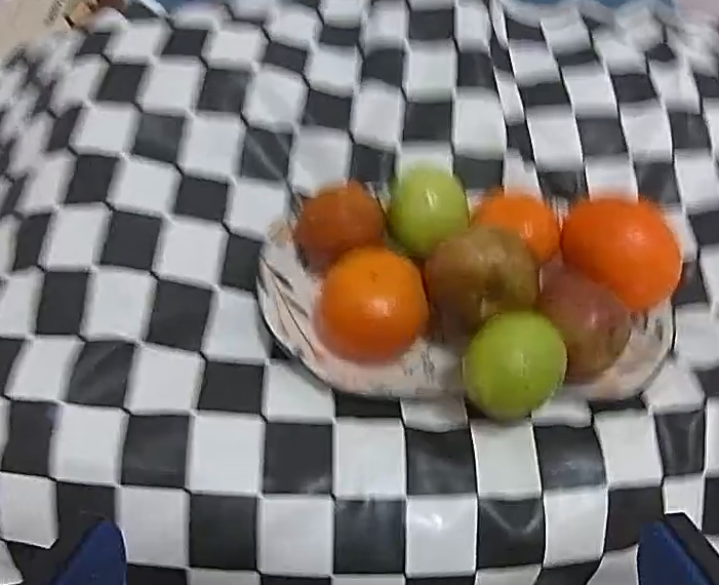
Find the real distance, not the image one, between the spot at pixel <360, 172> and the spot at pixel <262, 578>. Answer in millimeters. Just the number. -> 277
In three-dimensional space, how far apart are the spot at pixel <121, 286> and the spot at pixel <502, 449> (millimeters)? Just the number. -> 246
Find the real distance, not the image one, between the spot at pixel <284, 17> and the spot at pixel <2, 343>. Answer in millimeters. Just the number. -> 332
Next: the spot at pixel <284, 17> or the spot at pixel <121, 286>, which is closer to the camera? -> spot at pixel <121, 286>
